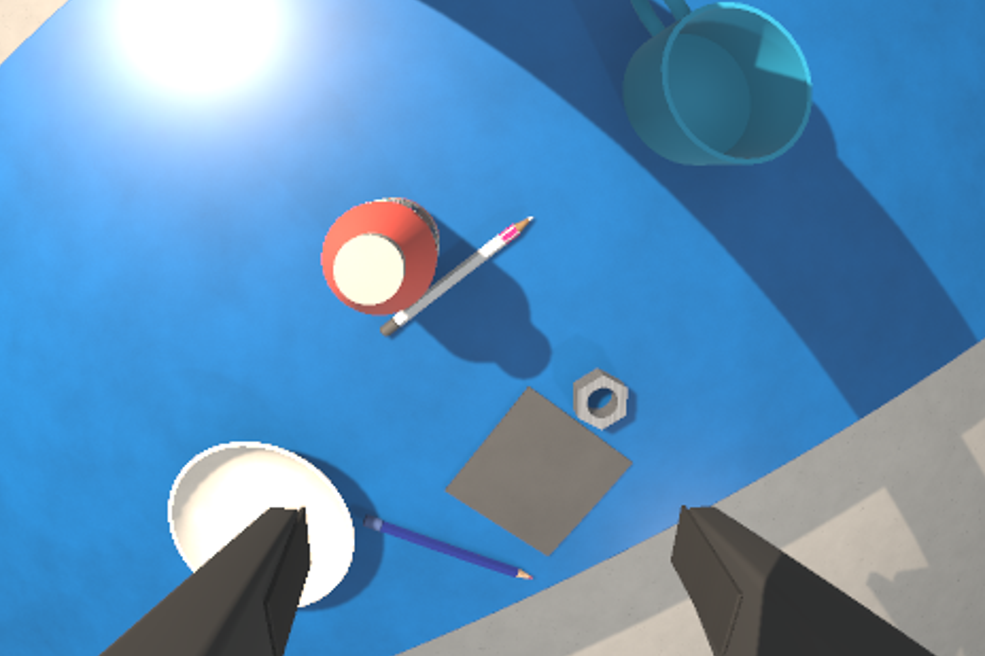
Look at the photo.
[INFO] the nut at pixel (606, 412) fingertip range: 31.1 centimetres
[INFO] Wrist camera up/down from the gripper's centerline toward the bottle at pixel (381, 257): Up
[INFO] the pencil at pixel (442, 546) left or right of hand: Left
